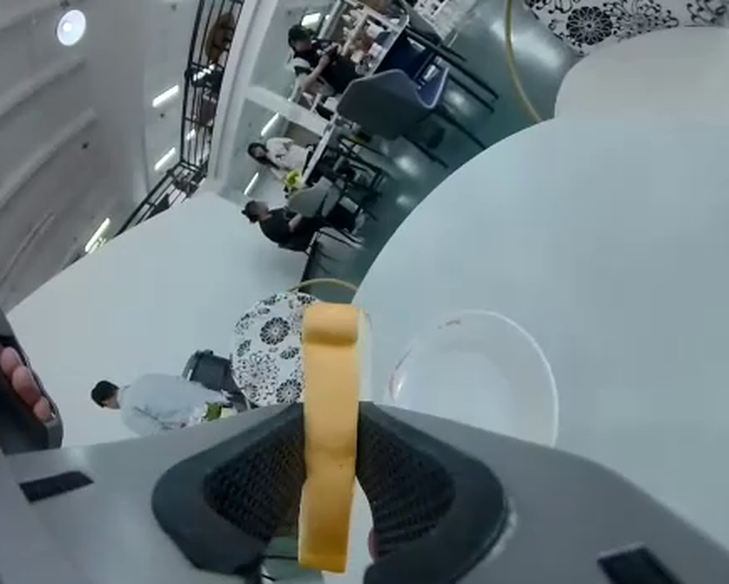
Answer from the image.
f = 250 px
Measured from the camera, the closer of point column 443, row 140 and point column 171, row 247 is point column 443, row 140.
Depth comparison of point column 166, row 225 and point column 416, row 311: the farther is point column 166, row 225.
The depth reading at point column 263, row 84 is 3.62 metres.
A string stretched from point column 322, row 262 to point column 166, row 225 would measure 2.21 metres.
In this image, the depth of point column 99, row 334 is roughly 1.73 metres.
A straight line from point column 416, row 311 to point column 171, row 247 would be 3.43 metres long.
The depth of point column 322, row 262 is 3.39 metres.
